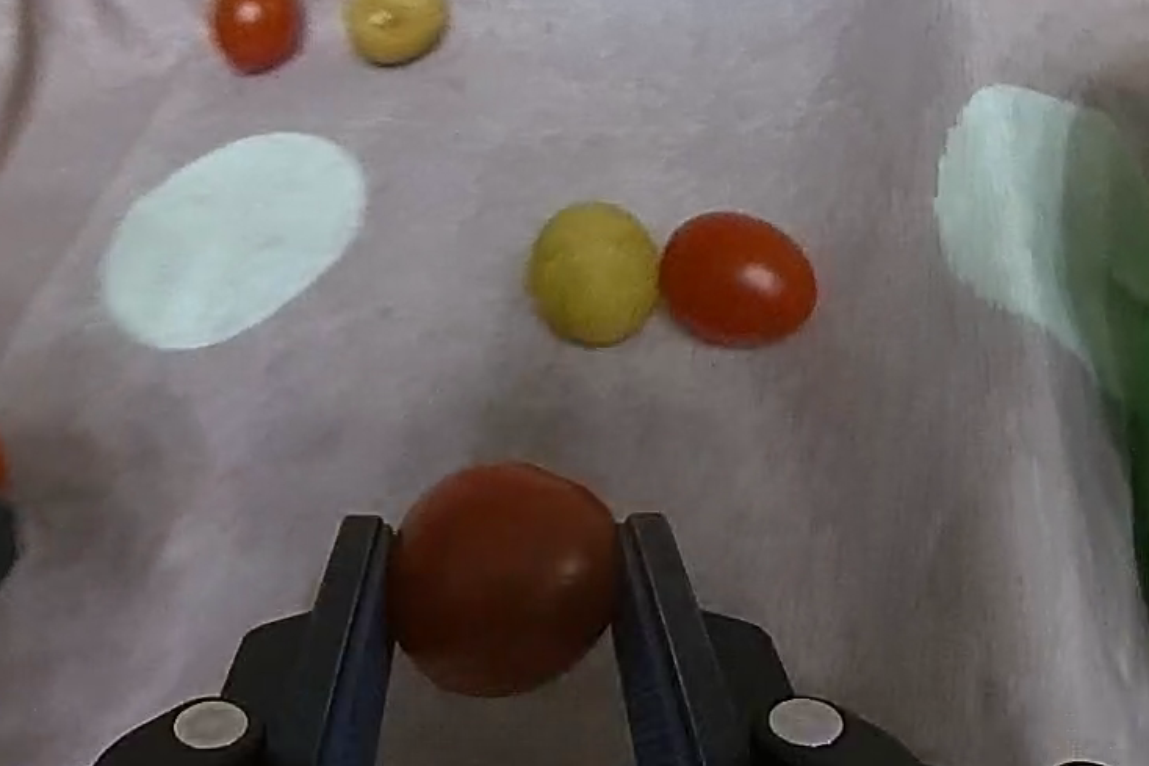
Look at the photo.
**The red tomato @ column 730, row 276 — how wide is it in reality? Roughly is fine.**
roughly 29 mm

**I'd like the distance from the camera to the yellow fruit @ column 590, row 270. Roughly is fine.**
roughly 178 mm

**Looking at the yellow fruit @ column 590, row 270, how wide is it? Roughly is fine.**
roughly 25 mm

